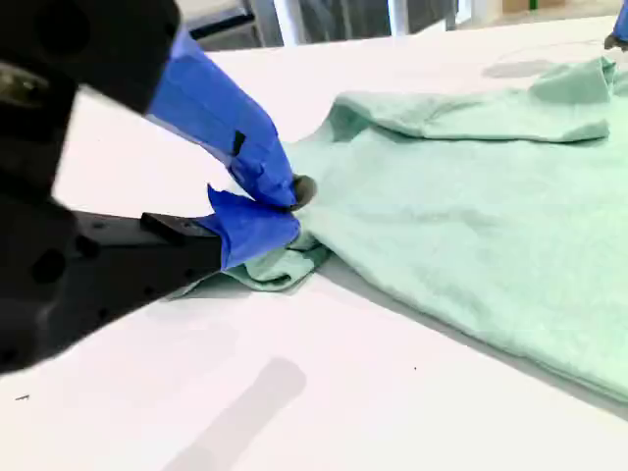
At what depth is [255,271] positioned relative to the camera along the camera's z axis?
18.3 cm
